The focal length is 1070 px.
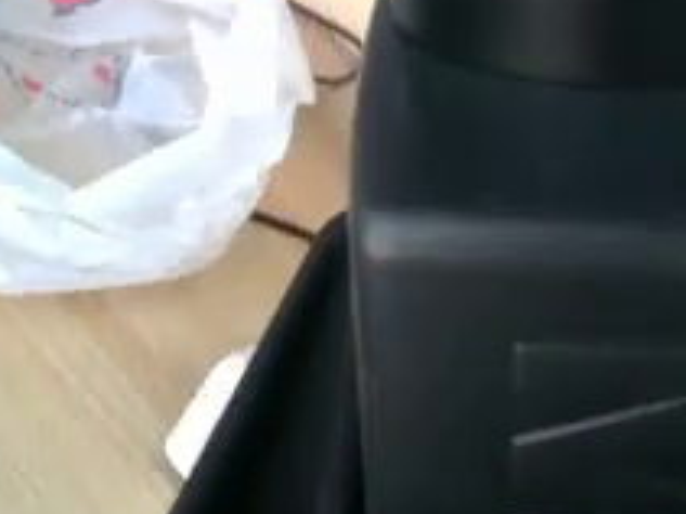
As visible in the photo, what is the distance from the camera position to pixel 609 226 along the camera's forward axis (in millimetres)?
60

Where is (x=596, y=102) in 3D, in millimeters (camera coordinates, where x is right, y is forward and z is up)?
(17, 68, 10)

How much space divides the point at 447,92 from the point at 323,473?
33 mm

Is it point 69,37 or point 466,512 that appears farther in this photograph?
point 69,37

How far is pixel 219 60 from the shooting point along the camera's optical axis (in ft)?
1.934

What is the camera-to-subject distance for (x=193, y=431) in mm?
416

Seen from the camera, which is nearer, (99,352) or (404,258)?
(404,258)

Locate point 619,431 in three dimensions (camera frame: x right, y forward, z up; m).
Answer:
(0.018, 0.066, -0.011)

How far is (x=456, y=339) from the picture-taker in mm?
64

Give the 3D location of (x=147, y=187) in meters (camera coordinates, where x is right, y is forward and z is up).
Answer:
(-0.076, 0.450, 0.028)

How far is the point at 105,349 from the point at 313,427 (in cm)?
38.7

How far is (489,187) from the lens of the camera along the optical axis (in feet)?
0.205

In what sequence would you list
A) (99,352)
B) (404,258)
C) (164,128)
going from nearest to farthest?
1. (404,258)
2. (99,352)
3. (164,128)

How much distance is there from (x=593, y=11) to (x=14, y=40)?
1.987 ft

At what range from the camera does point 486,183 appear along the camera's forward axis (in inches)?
2.47

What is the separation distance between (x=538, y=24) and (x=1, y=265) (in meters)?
0.403

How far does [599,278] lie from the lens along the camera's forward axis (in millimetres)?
60

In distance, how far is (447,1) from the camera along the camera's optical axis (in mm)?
71

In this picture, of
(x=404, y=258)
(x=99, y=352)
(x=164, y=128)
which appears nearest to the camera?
(x=404, y=258)

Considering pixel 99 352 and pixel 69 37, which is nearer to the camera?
pixel 99 352

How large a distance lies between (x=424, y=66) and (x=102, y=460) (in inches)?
14.46

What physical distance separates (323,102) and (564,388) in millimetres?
700

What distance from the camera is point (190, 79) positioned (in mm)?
632
